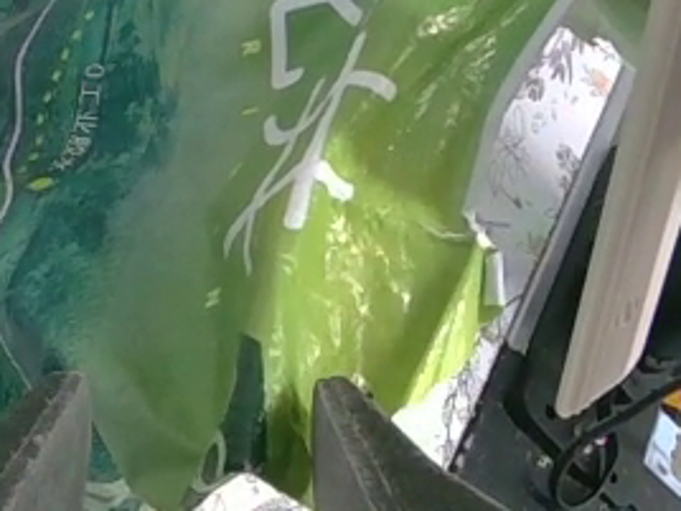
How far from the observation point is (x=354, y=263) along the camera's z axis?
0.16 meters

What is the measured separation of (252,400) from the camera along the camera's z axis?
0.15m

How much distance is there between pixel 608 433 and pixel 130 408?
340 mm

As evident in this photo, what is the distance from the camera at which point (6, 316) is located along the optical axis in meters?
0.19

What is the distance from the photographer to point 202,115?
0.619 ft

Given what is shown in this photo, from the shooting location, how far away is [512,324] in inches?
19.10

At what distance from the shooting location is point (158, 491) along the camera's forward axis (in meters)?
0.16

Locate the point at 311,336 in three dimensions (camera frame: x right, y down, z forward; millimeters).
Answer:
(-5, 11, 155)

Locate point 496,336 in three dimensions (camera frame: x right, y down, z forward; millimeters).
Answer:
(64, 35, 476)

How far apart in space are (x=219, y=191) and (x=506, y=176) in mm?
366

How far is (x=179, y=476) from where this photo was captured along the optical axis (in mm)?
157

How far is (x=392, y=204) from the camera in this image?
167mm

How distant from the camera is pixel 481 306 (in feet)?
0.56

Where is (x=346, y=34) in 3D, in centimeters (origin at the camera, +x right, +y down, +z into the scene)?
(0.0, -3.6, 17.9)

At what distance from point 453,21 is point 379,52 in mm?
14
